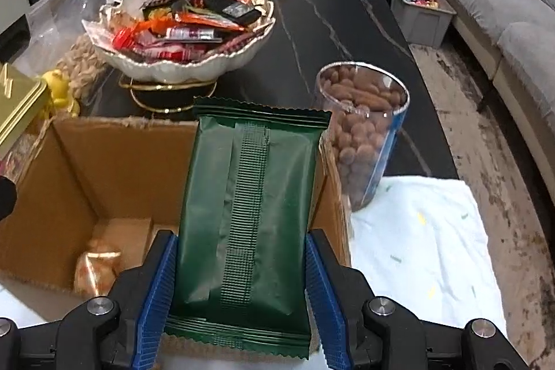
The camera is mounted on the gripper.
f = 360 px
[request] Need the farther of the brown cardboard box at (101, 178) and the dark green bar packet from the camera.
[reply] The brown cardboard box.
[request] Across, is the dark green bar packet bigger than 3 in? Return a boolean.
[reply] False
